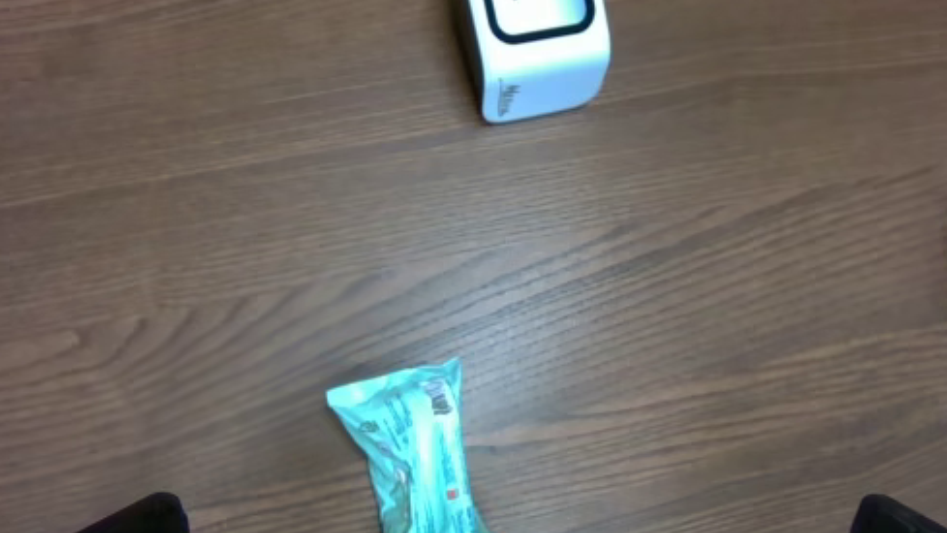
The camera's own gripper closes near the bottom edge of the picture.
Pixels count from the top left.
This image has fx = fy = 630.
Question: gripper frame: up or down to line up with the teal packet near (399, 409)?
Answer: Down.

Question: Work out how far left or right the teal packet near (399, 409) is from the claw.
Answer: 6.5 cm left.

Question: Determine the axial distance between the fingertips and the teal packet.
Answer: About 24.2 cm.

